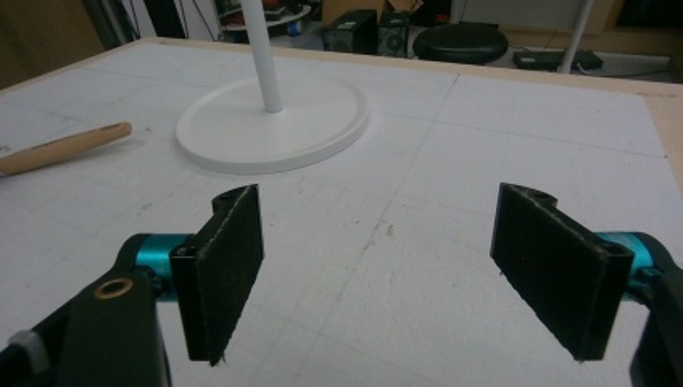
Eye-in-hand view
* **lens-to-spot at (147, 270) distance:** 72 millimeters
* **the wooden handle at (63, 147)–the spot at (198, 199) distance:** 166 millimeters
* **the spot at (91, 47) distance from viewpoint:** 1742 millimeters
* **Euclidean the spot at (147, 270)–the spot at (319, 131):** 280 millimeters
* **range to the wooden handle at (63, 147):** 338 millimeters
